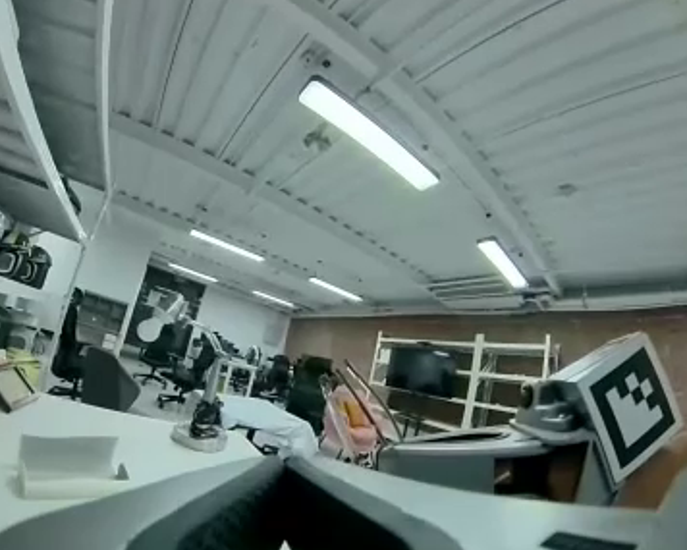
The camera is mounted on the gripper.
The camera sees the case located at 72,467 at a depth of 0.26 m.
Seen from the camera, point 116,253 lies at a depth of 3.92 m.
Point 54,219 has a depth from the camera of 1.04 m.
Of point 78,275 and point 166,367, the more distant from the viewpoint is point 166,367.
